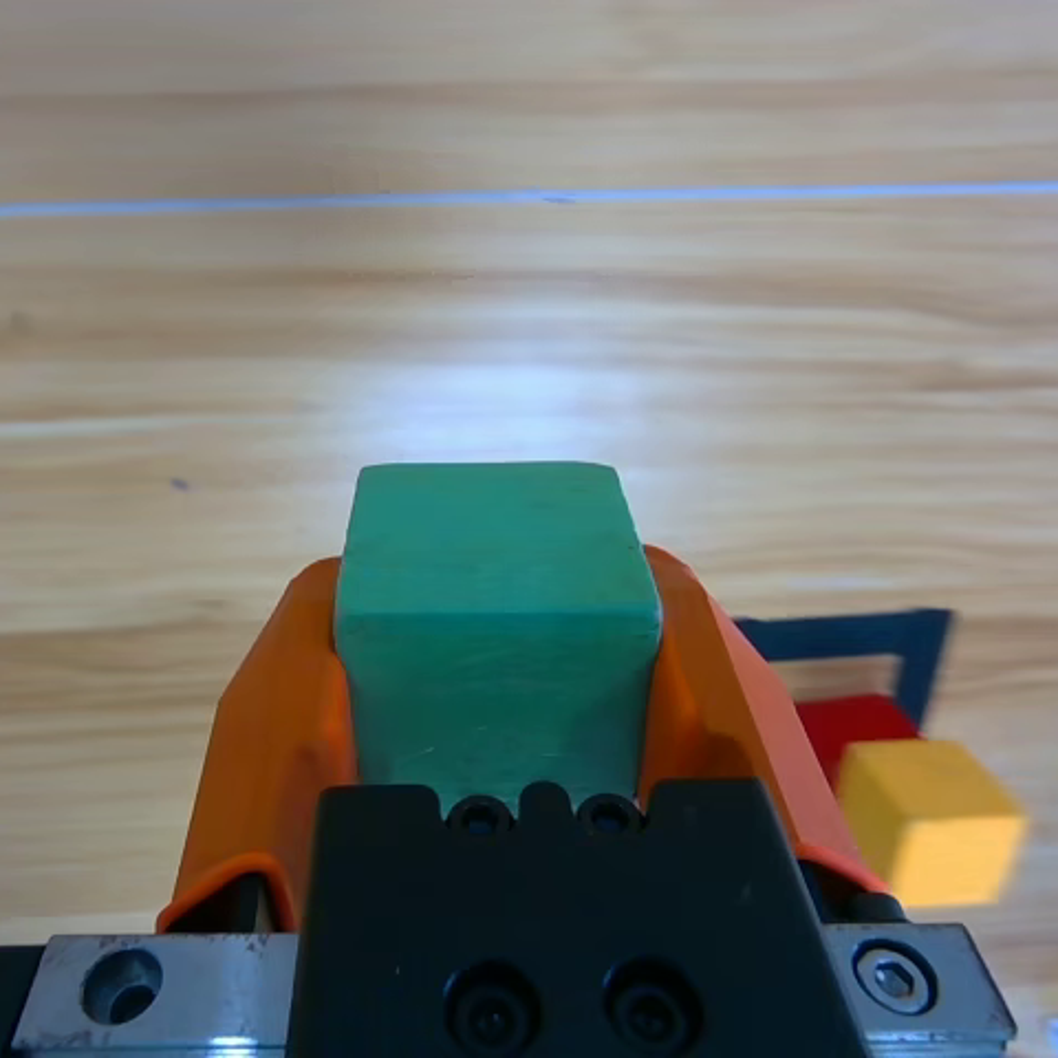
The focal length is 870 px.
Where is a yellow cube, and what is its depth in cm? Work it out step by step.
Pixel: (931, 823)
Edge pixels: (932, 741), (932, 907)
Apparent span = 907 - 741 = 166 px
Physical span: about 5.5 cm
Distance from the camera = focal length * physical span / apparent span = 870 * 5.5 / 166 = 28.8 cm
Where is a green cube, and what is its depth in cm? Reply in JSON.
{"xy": [494, 624], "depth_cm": 10.4}
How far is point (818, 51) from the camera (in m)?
0.26
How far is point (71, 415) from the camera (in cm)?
28.4
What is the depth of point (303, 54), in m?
0.25
